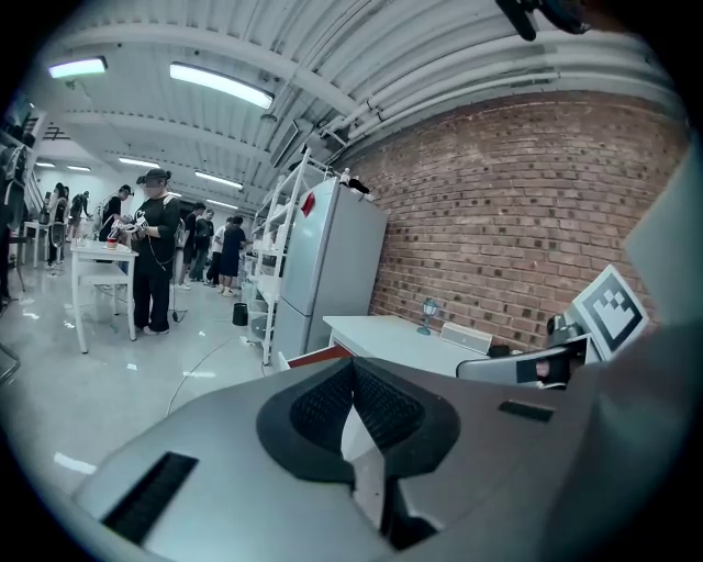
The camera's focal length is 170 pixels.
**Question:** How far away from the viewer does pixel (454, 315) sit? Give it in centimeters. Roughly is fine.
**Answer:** 86cm

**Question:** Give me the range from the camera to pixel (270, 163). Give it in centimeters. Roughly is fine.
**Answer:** 254cm

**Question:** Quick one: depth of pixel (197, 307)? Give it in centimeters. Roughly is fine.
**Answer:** 197cm

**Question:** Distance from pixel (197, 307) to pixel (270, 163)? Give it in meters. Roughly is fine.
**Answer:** 2.78m

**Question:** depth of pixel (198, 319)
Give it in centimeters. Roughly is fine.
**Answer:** 166cm

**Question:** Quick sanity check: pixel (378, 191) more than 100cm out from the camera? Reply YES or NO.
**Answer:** YES

